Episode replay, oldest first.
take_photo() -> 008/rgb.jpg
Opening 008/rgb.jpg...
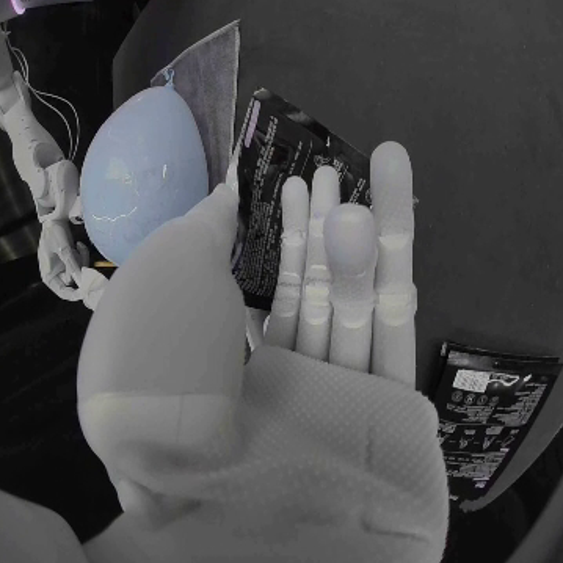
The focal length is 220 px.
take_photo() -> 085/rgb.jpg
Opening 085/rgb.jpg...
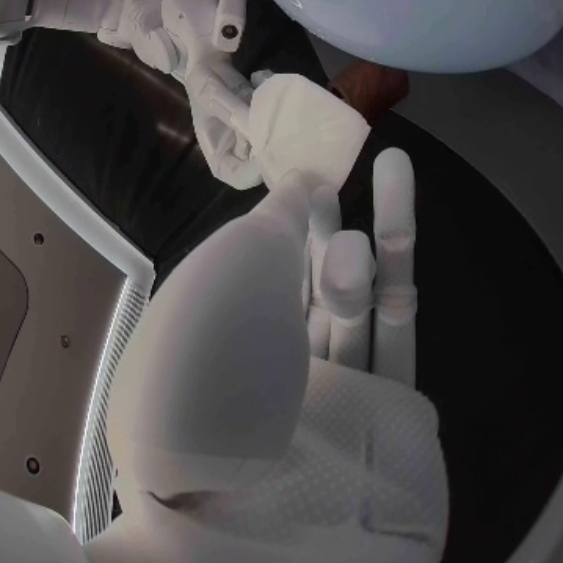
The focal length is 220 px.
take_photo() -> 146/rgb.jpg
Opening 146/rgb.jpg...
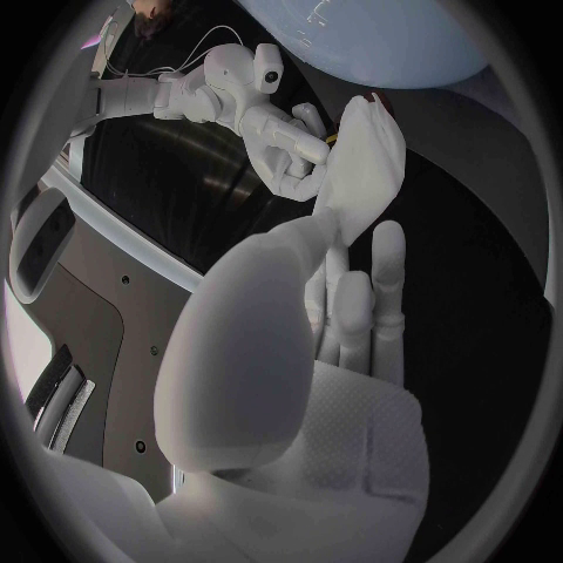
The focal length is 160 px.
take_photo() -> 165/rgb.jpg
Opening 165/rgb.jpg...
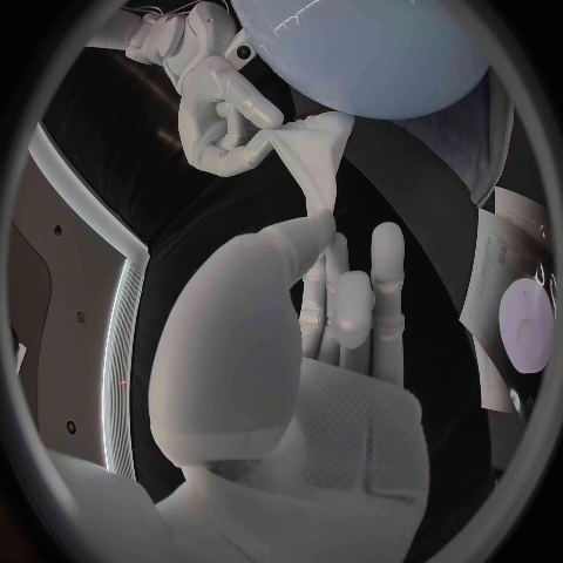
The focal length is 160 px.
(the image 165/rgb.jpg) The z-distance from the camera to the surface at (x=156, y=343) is 76.2 centimetres.
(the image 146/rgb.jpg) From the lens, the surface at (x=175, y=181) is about 94.8 centimetres away.
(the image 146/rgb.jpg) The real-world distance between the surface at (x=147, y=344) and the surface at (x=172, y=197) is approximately 95.5 centimetres.
